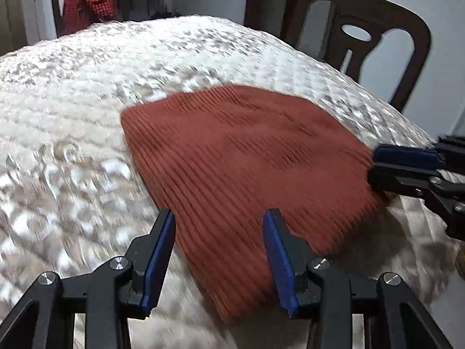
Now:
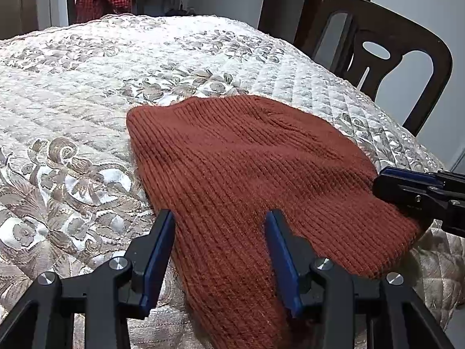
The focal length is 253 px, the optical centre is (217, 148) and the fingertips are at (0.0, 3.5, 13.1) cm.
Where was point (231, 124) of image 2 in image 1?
[215, 112]
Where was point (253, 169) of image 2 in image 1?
[234, 148]
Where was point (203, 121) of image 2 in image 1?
[189, 111]
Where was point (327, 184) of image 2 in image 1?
[305, 157]
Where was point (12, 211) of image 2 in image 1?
[24, 207]
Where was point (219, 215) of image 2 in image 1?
[206, 188]
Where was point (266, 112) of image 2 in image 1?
[247, 99]
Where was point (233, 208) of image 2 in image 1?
[218, 182]
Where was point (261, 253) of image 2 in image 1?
[246, 215]
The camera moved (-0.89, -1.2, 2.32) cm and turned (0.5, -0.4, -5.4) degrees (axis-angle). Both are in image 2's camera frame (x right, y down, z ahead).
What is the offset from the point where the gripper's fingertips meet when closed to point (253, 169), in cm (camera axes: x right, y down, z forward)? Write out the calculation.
In image 1: (234, 148)
Lens distortion: small
With the camera's turn undone = (234, 148) rotated by (-0.5, 0.4, 5.4) degrees = (236, 152)
Shift in x = 236 − 253 = -17 px
Pixels from centre = 236 − 217 = 19 px
Depth = (focal length × move right − pixels from centre × move ahead) / shift = (253 × (-0.89) − 19 × 2.32) / (-17) = (-225.17 − 44.08) / (-17) = -269.25 / (-17) = 15.8 cm
Right of the camera = (x − centre x) × depth / focal length = (253 − 217) × 15.8 / 253 = 2.2 cm
Down from the camera = (y − centre y) × depth / focal length = (169 − 148) × 15.8 / 253 = 1.3 cm
From the fingertips = (right, down, depth) − fingertips = (2.2, 1.3, 15.8) − (0.0, 3.5, 13.1) = (2.2, -2.2, 2.7) cm
Would the fingertips close on that exact spot? no
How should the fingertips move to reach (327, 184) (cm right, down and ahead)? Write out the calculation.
In image 1: (305, 157)
Lens distortion: too large to triangulate
Depth ≈ 15.6 cm
Right of the camera ≈ 7.4 cm
Down from the camera ≈ 2.4 cm
From the fingertips = (right, down, depth) − fingertips = (7.4, 2.4, 15.6) − (0.0, 3.5, 13.1) = (7.4, -1.1, 2.5) cm
Would the fingertips close on that exact spot? no
